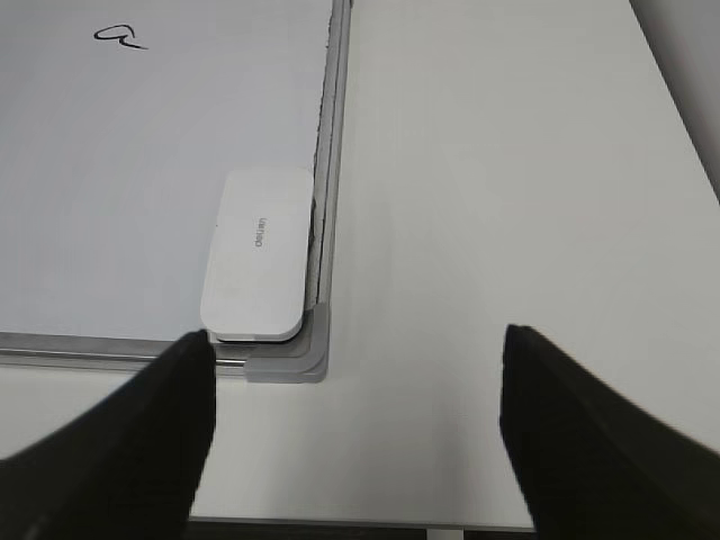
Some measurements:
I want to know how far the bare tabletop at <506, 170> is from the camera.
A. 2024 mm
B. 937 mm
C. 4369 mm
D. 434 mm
D.
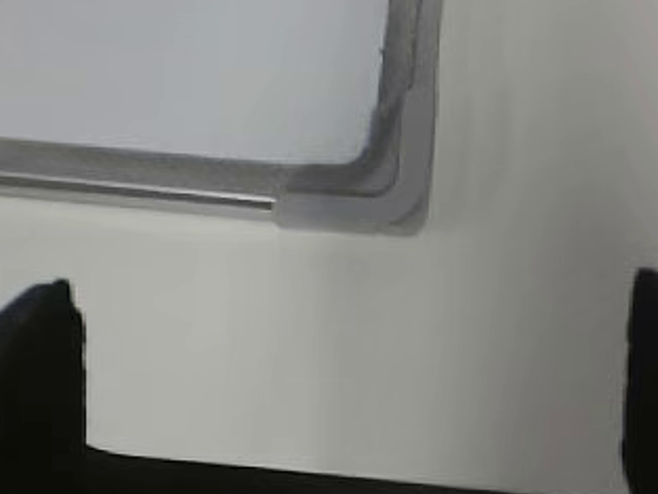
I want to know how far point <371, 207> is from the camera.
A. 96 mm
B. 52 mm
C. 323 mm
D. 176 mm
C.
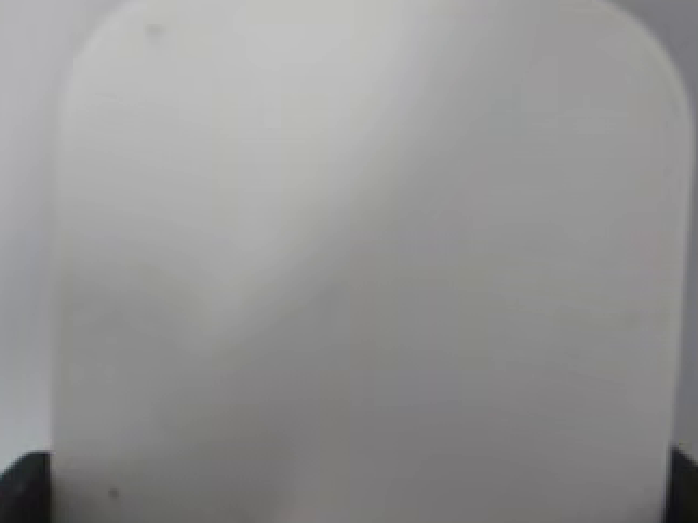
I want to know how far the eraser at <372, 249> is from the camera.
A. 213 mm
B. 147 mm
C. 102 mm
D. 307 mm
C.
